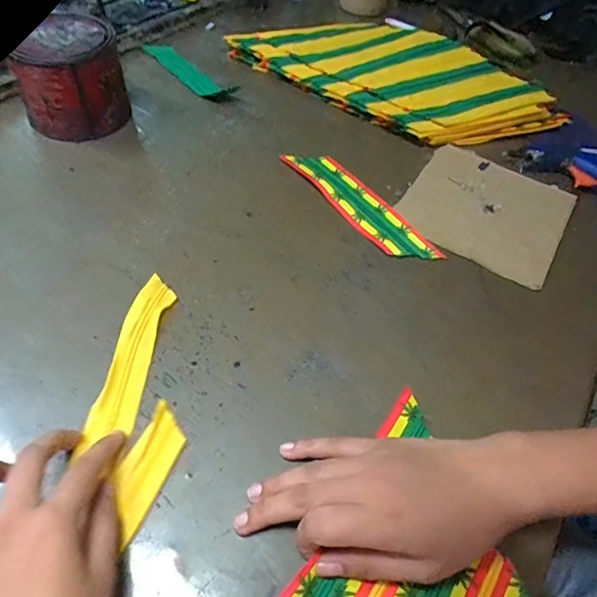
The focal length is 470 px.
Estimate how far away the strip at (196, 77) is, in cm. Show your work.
Endpoints: (143, 46), (229, 97)
Physical size ≈ 12.9 cm
Apparent size = √((229 − 143)² + (97 − 46)²) = 100 px
Distance = focal length × physical size / apparent size = 470 × 12.9 / 100 = 60.6 cm
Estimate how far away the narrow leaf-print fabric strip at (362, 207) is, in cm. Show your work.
Endpoints: (280, 156), (445, 257)
Physical size ≈ 19.2 cm
Apparent size = √((445 − 280)² + (257 − 156)²) = 193 px
Distance = focal length × physical size / apparent size = 470 × 19.2 / 193 = 46.8 cm
